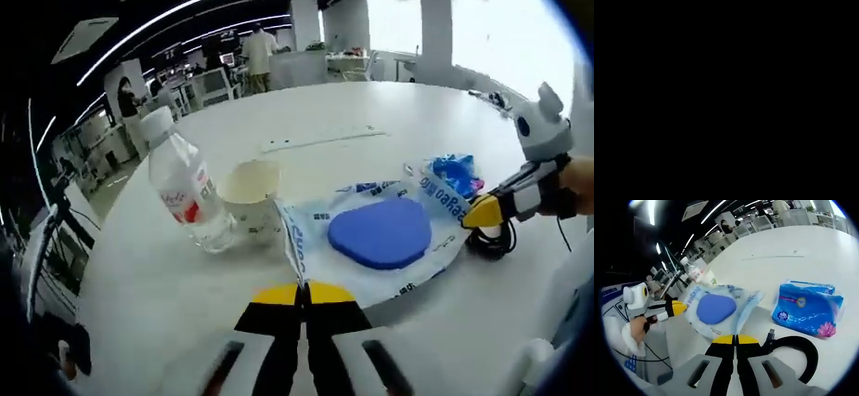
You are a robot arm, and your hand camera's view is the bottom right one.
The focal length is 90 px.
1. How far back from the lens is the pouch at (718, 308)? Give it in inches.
6.8 inches
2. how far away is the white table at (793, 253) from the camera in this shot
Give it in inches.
8.9 inches
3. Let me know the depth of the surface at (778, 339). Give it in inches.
4.2 inches
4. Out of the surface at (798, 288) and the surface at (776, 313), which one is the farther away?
the surface at (776, 313)
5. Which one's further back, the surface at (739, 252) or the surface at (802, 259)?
the surface at (739, 252)
